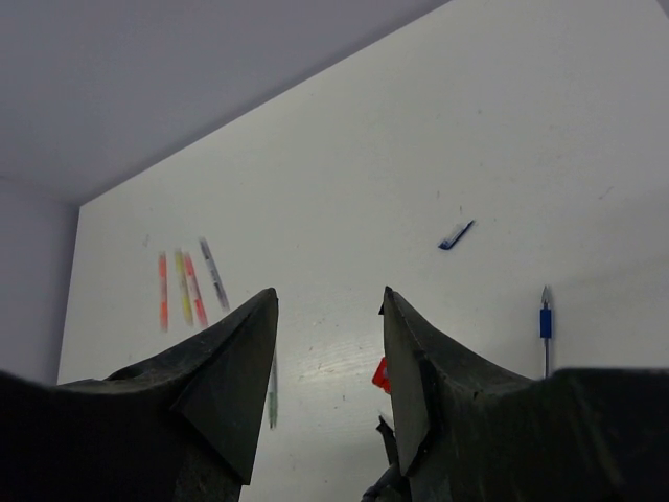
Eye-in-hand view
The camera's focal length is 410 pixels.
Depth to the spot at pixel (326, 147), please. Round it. 0.63 m
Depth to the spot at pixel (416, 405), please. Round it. 0.08 m
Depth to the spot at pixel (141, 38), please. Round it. 0.60 m
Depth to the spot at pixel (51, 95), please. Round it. 0.68 m
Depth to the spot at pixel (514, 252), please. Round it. 0.45 m
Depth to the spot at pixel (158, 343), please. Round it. 0.69 m
